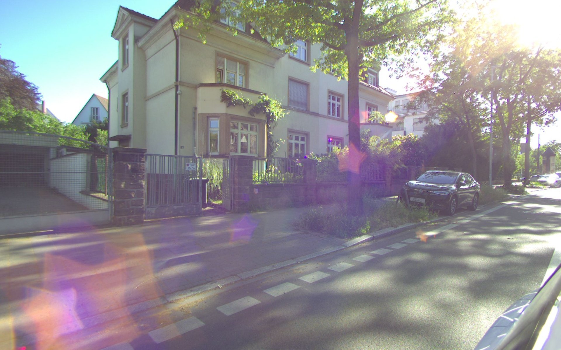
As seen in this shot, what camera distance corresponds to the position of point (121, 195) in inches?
271

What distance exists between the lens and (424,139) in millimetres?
28049

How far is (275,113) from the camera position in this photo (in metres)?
15.4

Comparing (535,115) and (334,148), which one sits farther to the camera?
(535,115)

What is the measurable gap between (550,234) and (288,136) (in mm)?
12779

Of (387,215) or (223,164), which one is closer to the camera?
(387,215)

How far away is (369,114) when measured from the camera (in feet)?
77.8

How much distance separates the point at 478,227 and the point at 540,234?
4.25ft

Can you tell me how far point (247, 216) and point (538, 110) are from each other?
37.9m

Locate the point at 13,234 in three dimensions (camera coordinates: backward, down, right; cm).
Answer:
(-582, 121, -528)

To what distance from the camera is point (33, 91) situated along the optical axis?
3983 cm

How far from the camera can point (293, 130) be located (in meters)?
18.3

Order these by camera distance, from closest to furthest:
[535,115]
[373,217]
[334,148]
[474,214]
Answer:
[373,217], [474,214], [334,148], [535,115]

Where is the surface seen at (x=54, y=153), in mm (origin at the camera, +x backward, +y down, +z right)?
(-17944, -1086, -13756)

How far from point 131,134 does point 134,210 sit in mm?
10265

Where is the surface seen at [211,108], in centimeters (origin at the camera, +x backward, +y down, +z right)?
(-1335, -282, -302)

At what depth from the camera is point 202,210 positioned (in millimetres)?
9639

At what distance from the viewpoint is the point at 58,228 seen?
6.43 meters

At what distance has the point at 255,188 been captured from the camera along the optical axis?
9674 mm

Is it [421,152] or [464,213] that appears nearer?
[464,213]

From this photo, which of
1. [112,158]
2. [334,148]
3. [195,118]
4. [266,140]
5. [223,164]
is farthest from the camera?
[334,148]

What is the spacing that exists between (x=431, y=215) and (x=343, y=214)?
4618 millimetres

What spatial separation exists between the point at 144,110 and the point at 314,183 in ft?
34.8
